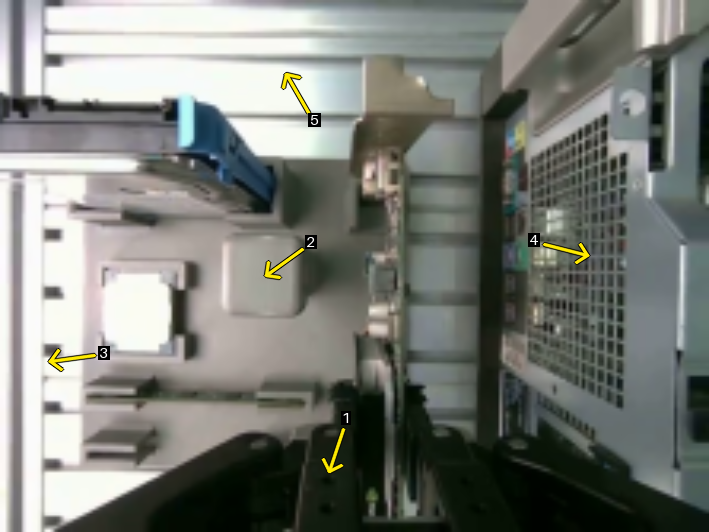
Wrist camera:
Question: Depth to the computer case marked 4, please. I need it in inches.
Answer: 7.2

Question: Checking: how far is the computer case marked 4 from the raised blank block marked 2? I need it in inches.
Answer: 5.2

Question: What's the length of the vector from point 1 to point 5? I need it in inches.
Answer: 10.7

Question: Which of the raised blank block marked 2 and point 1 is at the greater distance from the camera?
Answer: raised blank block marked 2

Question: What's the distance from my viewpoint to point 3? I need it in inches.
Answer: 11.9

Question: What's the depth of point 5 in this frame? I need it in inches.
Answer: 11.6

